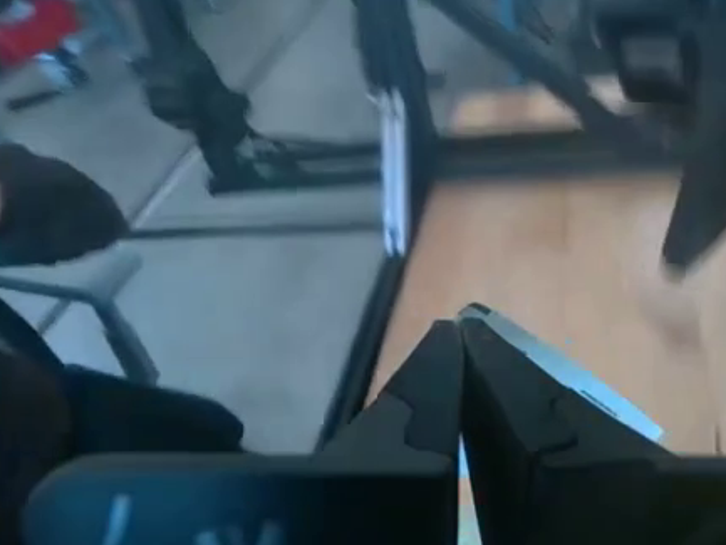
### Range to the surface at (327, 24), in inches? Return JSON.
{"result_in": 149}

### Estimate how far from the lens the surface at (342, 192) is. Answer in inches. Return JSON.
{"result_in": 25}

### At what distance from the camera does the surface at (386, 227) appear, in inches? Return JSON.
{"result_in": 21}

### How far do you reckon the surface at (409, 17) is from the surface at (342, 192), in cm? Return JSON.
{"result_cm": 21}

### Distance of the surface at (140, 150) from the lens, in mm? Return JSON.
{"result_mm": 3120}

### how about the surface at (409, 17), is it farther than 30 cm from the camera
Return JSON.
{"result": true}

